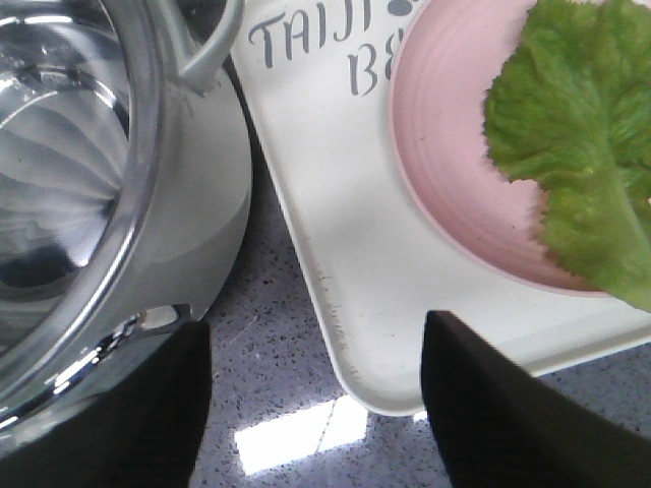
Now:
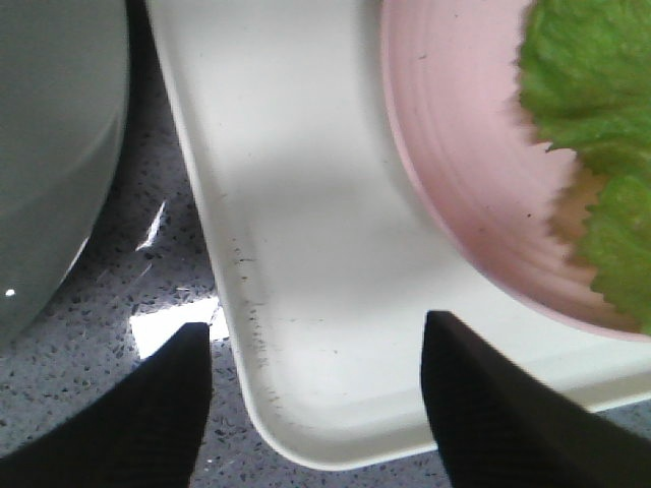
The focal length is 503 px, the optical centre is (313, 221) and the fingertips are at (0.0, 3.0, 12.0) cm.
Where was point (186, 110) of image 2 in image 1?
[283, 188]
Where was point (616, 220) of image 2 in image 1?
[563, 217]
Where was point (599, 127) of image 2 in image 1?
[537, 161]
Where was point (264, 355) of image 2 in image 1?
[344, 341]
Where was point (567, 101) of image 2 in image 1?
[520, 150]
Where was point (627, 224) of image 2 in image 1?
[571, 219]
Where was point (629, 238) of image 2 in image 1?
[574, 228]
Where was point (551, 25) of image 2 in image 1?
[501, 107]
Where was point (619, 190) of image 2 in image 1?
[560, 198]
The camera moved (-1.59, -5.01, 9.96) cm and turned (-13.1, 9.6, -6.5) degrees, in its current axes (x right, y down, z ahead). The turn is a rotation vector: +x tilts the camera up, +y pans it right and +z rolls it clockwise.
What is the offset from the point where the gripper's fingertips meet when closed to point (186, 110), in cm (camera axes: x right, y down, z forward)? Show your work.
In image 1: (283, 188)
Lens distortion: small
With the camera's turn undone = (283, 188) rotated by (13.1, -9.6, 6.5) degrees = (204, 58)
Shift in y = 58 − 110 = -52 px
Pixels from centre = 58 − 221 = -163 px
Depth = (focal length × move down − pixels from centre × move ahead) / shift = (503 × (-5.01) − (-163) × 9.96) / (-52) = (-2520.03 − (-1623.48)) / (-52) = -896.55 / (-52) = 17.2 cm
Right of the camera = (x − centre x) × depth / focal length = (186 − 313) × 17.2 / 503 = -4.3 cm
Down from the camera = (y − centre y) × depth / focal length = (110 − 221) × 17.2 / 503 = -3.8 cm
From the fingertips = (right, down, depth) − fingertips = (-4.3, -3.8, 17.2) − (0.0, 3.0, 12.0) = (-4.3, -6.8, 5.2) cm
Between the fingers? no
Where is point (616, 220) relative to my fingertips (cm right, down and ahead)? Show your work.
In image 1: (563, 217)
Lens distortion: small
With the camera's turn undone = (563, 217) rotated by (13.1, -9.6, 6.5) degrees = (474, 127)
Shift in x = 474 − 616 = -142 px
Pixels from centre = 474 − 313 = 161 px
Depth = (focal length × move right − pixels from centre × move ahead) / shift = (503 × (-1.59) − 161 × 9.96) / (-142) = (-799.77 − 1603.56) / (-142) = -2403.33 / (-142) = 16.9 cm
Right of the camera = (x − centre x) × depth / focal length = (616 − 313) × 16.9 / 503 = 10.2 cm
Down from the camera = (y − centre y) × depth / focal length = (220 − 221) × 16.9 / 503 = 0.0 cm
From the fingertips = (right, down, depth) − fingertips = (10.2, 0.0, 16.9) − (0.0, 3.0, 12.0) = (10.2, -3.0, 4.9) cm
Between the fingers? no
